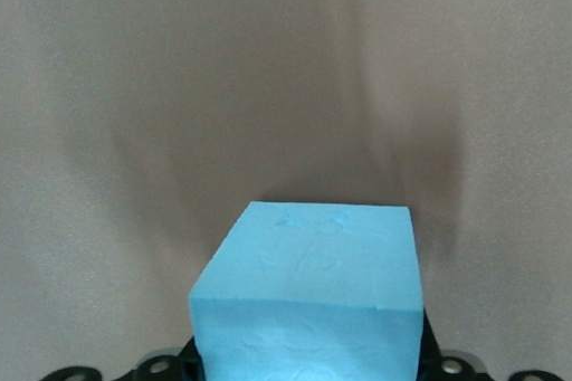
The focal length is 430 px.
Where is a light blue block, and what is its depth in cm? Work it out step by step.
Location: (306, 301)
Opposite edges: (192, 321), (421, 321)
Size in pixels = 421 - 192 = 229 px
True size ≈ 5.9 cm
Distance = focal length · true size / size in pixels = 430 · 5.9 / 229 = 11.1 cm
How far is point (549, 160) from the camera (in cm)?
14.8
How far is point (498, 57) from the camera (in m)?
0.14
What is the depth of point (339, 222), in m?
0.15
